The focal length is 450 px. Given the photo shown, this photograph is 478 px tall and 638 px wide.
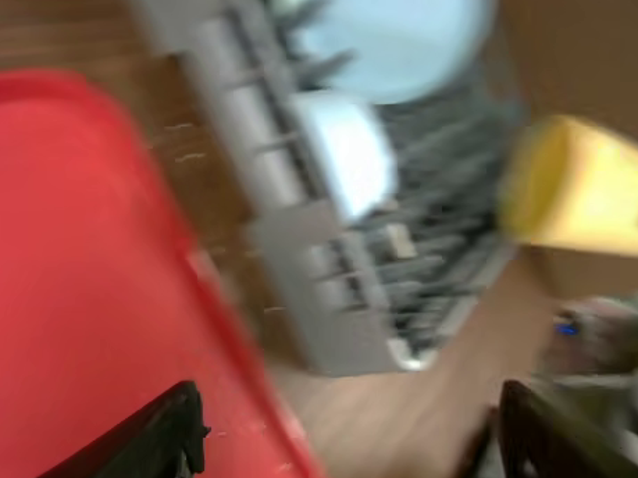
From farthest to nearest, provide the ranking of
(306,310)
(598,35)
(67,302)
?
(598,35), (306,310), (67,302)

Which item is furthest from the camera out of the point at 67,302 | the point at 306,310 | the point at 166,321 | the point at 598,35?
the point at 598,35

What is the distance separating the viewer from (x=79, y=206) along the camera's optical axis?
0.315m

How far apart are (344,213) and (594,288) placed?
0.739m

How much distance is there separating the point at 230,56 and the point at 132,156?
10.3 cm

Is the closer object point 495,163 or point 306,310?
point 306,310

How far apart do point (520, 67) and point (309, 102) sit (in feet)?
1.968

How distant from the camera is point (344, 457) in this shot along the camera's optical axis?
42.9 centimetres

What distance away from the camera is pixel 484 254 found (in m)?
0.526

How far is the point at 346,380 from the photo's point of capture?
45.1cm

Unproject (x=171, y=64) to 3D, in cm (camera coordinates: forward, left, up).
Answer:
(38.8, 12.2, 14.6)

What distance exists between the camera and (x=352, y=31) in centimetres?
43.4

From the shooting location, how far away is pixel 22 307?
0.280m

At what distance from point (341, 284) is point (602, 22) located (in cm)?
64.0

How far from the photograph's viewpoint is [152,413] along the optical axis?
7.8 cm

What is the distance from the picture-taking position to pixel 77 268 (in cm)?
30.5

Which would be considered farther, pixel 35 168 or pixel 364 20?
pixel 364 20

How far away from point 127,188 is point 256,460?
0.232 m

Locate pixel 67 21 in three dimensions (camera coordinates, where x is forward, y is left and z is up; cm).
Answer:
(33.8, 18.0, 15.6)

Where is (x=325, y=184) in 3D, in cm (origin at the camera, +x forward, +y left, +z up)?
(33.0, -0.6, 4.0)

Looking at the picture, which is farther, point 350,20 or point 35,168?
point 350,20

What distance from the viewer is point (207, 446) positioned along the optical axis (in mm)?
338

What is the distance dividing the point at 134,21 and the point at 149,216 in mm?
163
